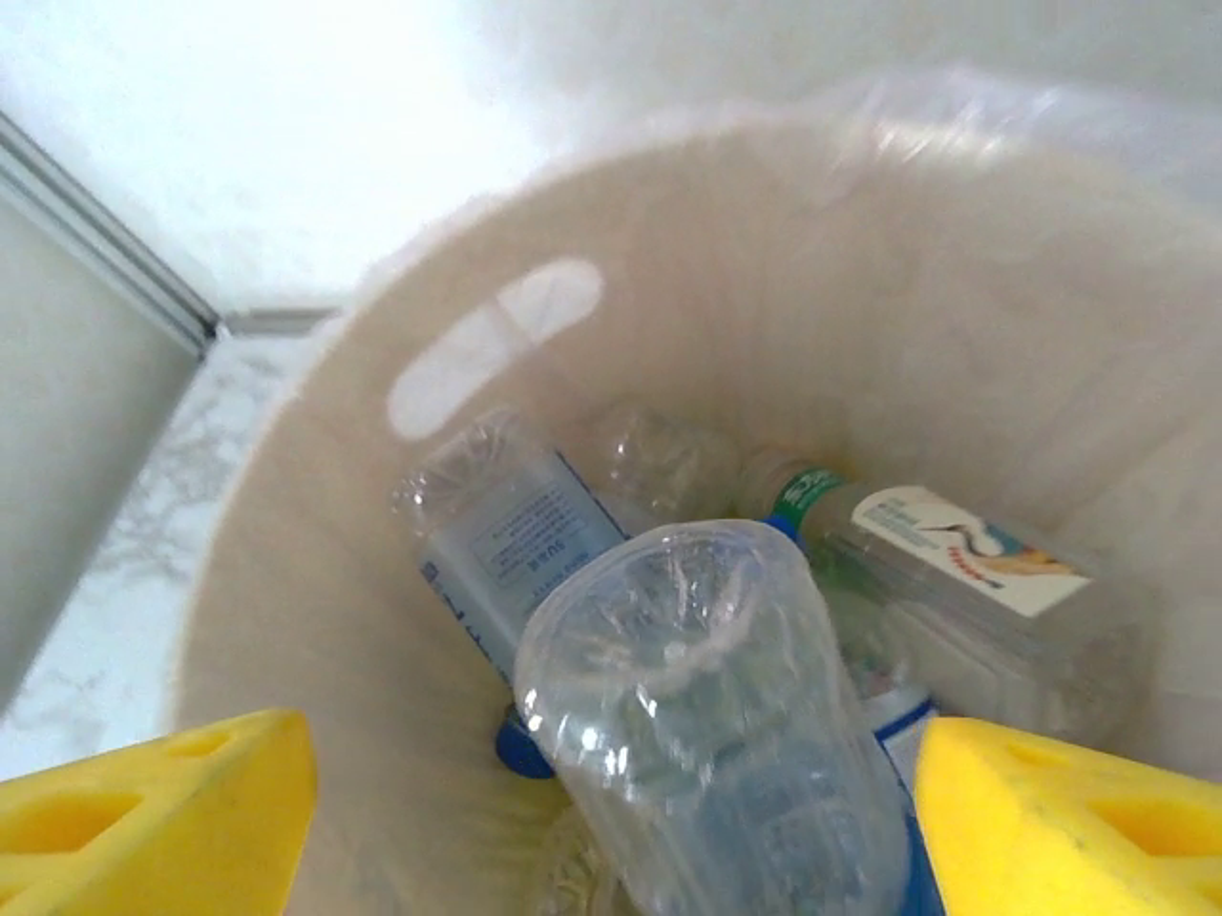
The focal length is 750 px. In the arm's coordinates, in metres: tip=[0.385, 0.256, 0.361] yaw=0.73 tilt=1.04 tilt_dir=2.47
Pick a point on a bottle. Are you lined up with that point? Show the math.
Bottle: pixel (1024, 640)
Where the gripper would land, going straight down: (719, 834)
Gap right in the image ≈ 0.081 m
Gap up in the image ≈ 0.056 m
Image right, in the arm's axes = (cos(yaw), sin(yaw)) = (cos(0.73), sin(0.73)) = (0.745, 0.667)
Image up, in the arm's axes = (-sin(yaw), cos(yaw)) = (-0.667, 0.745)
Move = gap right × image right + gap up × image up = 0.081 × (0.745, 0.667) + 0.056 × (-0.667, 0.745) = (0.023, 0.096) m
Target = tip + move = (0.385, 0.256) + (0.023, 0.096) = (0.408, 0.352) m
Distance to move = √(0.023² + 0.096²) = 0.099 m
Lined up (within 0.02 m)? 0.099 ≥ 0.02, so no
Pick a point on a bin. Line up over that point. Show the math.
Bin: pixel (961, 296)
Where the gripper would land, going straight down: (719, 834)
Gap right in the image ≈ 0.082 m
Gap up in the image ≈ 0.147 m
Image right, in the arm's axes = (cos(yaw), sin(yaw)) = (cos(0.73), sin(0.73)) = (0.745, 0.667)
Image up, in the arm's axes = (-sin(yaw), cos(yaw)) = (-0.667, 0.745)
Move = gap right × image right + gap up × image up = 0.082 × (0.745, 0.667) + 0.147 × (-0.667, 0.745) = (-0.037, 0.164) m
Target = tip + move = (0.385, 0.256) + (-0.037, 0.164) = (0.348, 0.420) m
Distance to move = √((-0.037)² + 0.164²) = 0.168 m
Lined up before the move (within 0.02 m)? 0.168 ≥ 0.02, so no
